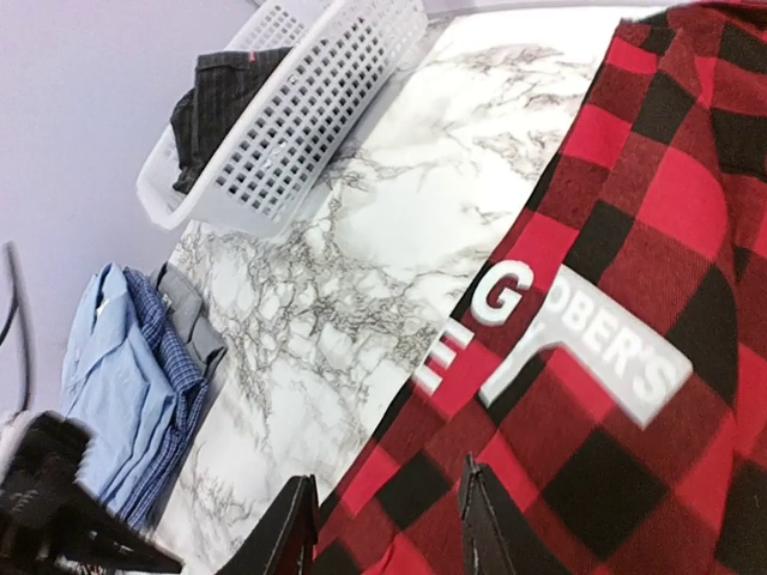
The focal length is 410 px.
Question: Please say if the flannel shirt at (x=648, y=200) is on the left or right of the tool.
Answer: Easy: right.

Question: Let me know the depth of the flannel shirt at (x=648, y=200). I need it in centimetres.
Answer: Around 14.2 cm.

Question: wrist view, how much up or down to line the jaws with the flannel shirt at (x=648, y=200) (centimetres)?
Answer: About 5.7 cm up.

